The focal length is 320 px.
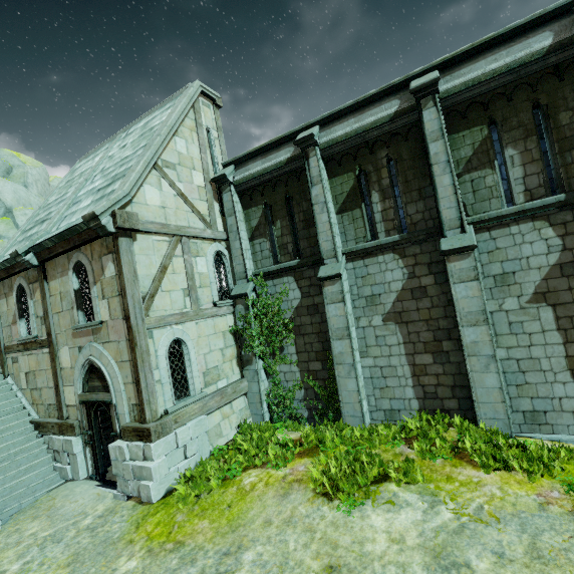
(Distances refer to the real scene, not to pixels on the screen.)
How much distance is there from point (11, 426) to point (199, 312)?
7543mm

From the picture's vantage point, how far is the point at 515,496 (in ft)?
18.4

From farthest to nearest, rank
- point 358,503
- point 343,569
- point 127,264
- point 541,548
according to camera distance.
point 127,264 → point 358,503 → point 343,569 → point 541,548

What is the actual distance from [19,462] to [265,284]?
953cm

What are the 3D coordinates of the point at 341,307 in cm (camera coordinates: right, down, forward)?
(172, 63, 997)

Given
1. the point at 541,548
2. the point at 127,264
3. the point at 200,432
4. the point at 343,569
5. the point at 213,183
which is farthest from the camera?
the point at 213,183

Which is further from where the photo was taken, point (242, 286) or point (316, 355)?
point (242, 286)

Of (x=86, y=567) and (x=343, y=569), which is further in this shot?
(x=86, y=567)

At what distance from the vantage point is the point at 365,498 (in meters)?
6.49

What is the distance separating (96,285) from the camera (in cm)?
958

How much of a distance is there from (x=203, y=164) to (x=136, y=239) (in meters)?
4.53

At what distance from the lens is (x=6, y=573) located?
6.93 m

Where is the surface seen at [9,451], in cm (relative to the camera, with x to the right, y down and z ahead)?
(-876, 518, 1057)

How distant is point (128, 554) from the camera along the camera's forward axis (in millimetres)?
6733

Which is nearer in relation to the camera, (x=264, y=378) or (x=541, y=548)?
(x=541, y=548)

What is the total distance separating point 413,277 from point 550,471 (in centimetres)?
524

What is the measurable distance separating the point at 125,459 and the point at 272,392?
4861 millimetres

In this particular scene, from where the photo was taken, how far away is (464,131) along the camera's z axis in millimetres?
8608

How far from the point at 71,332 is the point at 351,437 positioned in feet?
29.9

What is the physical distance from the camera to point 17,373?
1253 centimetres

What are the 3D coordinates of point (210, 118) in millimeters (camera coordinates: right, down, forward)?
(-3124, -6905, 13193)

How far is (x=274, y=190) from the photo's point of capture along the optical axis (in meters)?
11.8

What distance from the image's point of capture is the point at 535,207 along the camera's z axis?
779 centimetres
